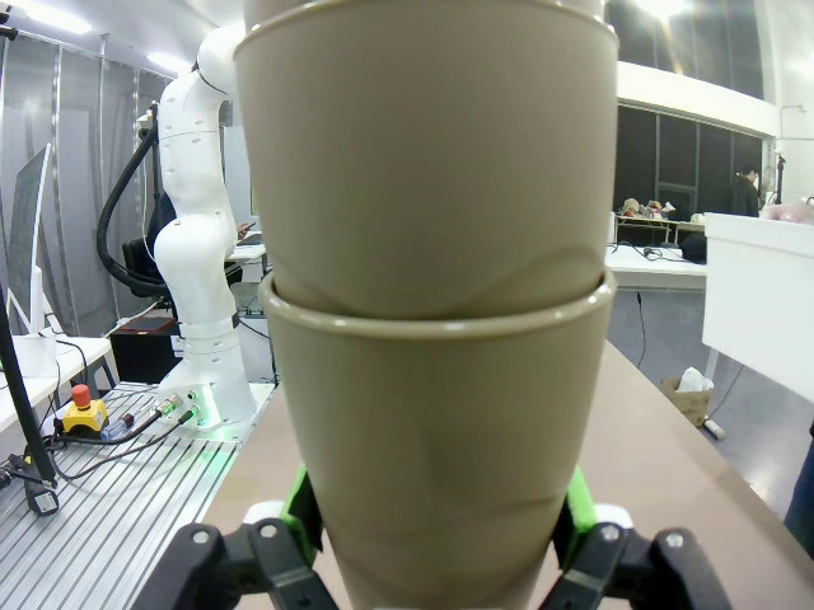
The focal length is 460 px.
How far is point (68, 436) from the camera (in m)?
0.676
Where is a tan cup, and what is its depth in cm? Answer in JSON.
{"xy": [439, 431], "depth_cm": 7.8}
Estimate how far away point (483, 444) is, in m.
0.080
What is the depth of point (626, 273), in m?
1.617
